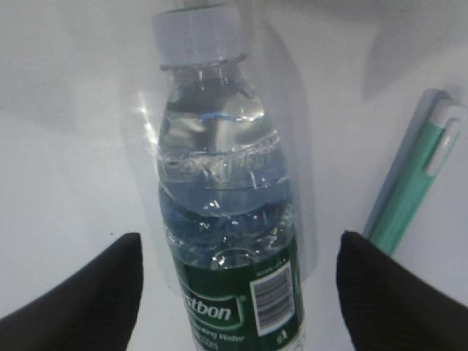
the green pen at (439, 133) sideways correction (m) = 0.098 right
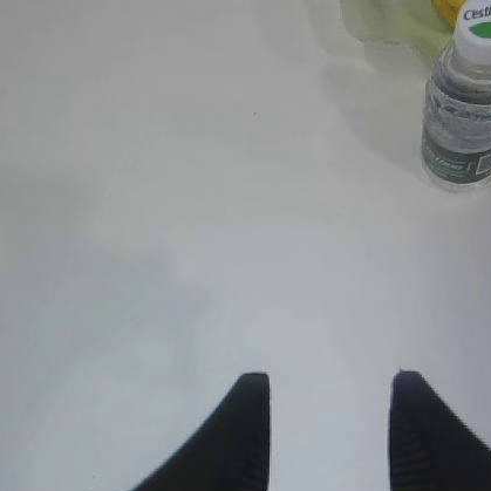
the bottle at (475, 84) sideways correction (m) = 0.081 right
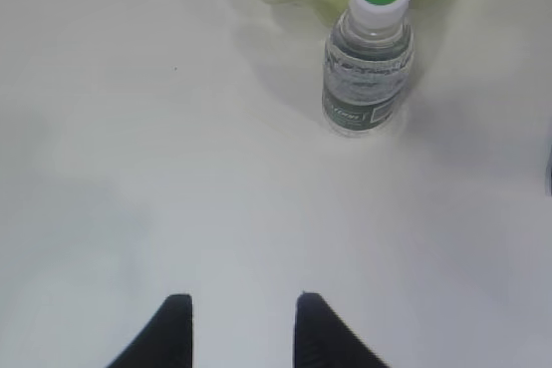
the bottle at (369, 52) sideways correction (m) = 0.080 right
